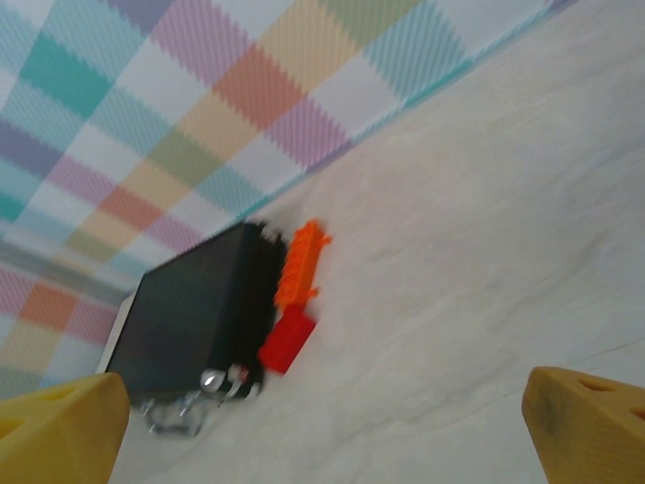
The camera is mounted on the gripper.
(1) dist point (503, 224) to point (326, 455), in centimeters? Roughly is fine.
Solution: around 23 centimeters
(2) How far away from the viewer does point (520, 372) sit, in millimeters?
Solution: around 249 millimeters
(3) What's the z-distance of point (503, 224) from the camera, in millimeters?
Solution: around 309 millimeters
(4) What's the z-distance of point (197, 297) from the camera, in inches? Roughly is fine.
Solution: around 19 inches
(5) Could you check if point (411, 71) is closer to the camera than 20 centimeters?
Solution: no
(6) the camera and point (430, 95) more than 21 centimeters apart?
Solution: yes
